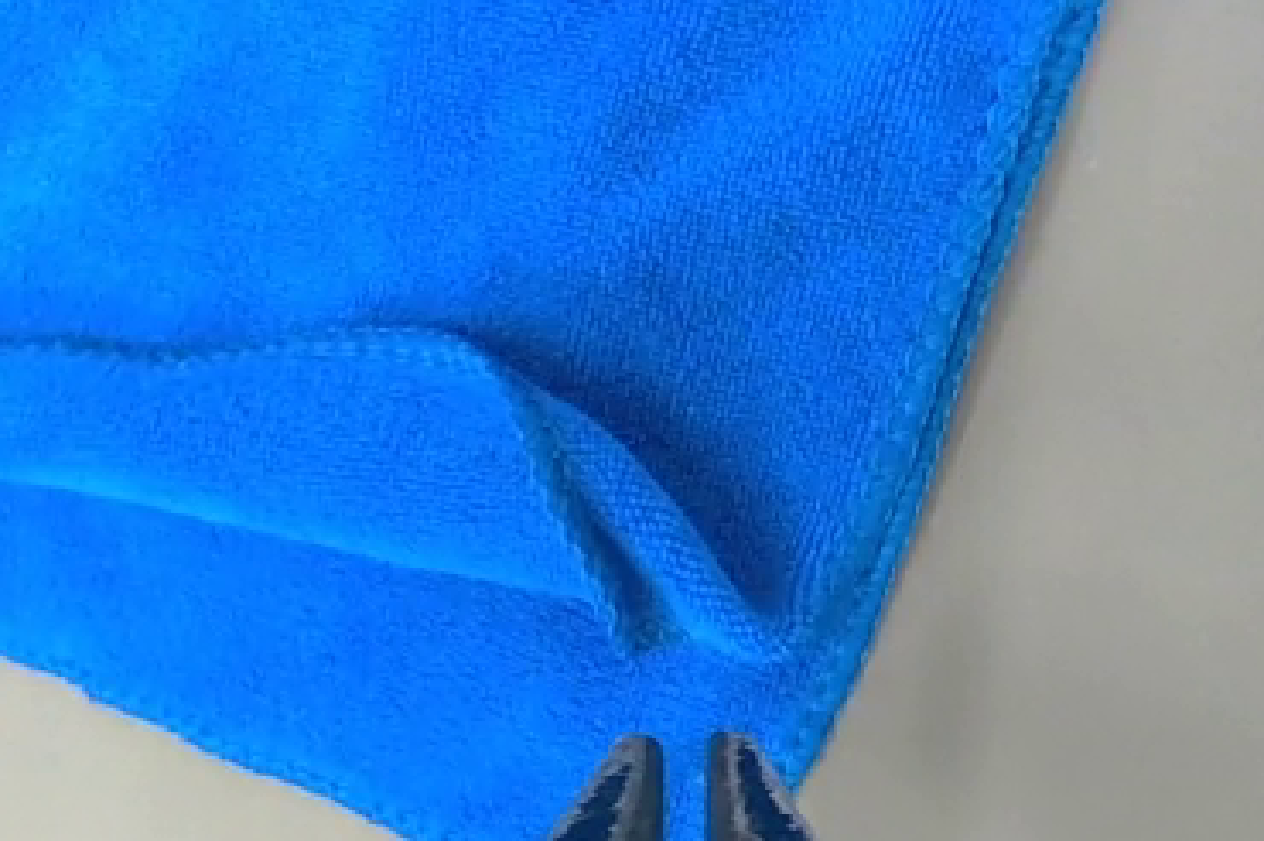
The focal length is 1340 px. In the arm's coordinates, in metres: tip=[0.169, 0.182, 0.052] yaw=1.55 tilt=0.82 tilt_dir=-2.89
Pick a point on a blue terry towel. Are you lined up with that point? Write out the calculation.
Blue terry towel: pixel (333, 251)
Where the gripper would land, going straight down: (767, 698)
Gap right in the image ≈ -0.065 m
Gap up in the image ≈ 0.064 m
Image right, in the arm's axes = (cos(yaw), sin(yaw)) = (cos(1.55), sin(1.55)) = (0.021, 1.000)
Image up, in the arm's axes = (-sin(yaw), cos(yaw)) = (-1.000, 0.021)
Move = gap right * image right + gap up * image up = -0.065 * (0.021, 1.000) + 0.064 * (-1.000, 0.021) = (-0.065, -0.064) m
Goal = tip + move = (0.169, 0.182) + (-0.065, -0.064) = (0.104, 0.118) m
Length of the move = sqrt((-0.065)^2 + (-0.064)^2) = 0.091 m
Lined up (within 0.02 m)? 0.091 >= 0.02, so no
